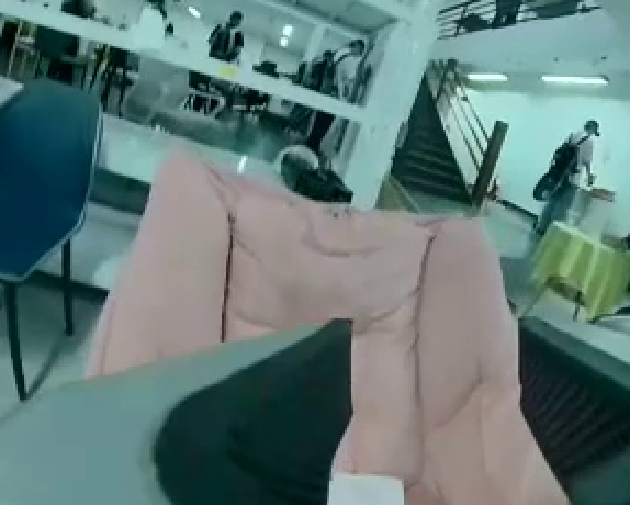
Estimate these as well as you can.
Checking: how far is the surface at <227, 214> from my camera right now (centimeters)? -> 53.3cm.
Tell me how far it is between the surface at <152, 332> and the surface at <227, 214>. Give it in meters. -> 0.200m.
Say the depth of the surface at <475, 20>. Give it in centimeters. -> 417.1cm.
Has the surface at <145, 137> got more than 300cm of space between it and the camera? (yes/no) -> No.
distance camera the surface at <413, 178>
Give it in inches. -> 153.0in.
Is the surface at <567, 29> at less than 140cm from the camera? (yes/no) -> No.
